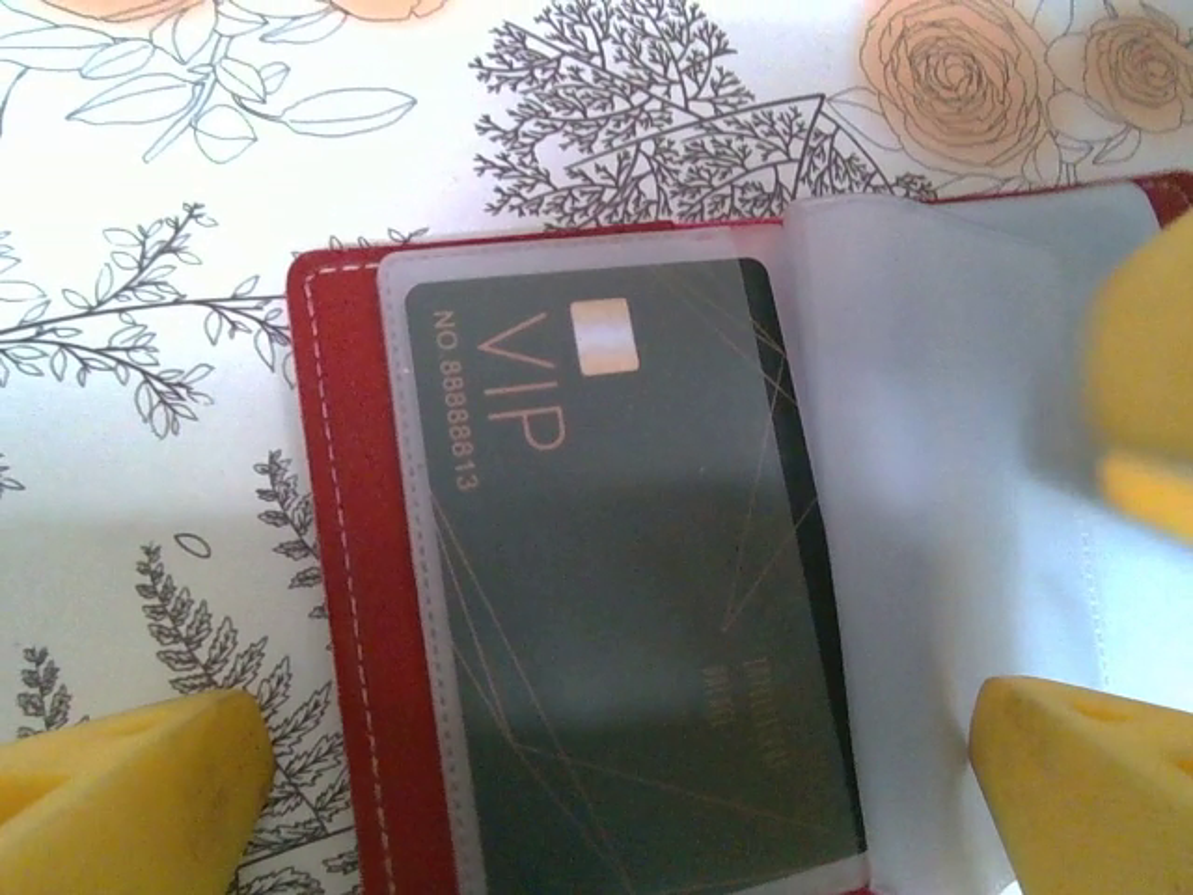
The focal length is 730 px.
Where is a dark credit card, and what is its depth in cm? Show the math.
Position in the image: (636, 554)
Edges: (450, 606), (825, 552)
Apparent size = sqrt((825 - 450)^2 + (606 - 552)^2) = 379 px
Physical size ≈ 5.3 cm
Distance from the camera = focal length * physical size / apparent size = 730 * 5.3 / 379 = 10.2 cm
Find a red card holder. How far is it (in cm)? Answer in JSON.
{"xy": [345, 396], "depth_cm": 9.7}
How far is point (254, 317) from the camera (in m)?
0.106
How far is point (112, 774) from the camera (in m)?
0.069
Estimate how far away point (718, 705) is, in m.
0.098
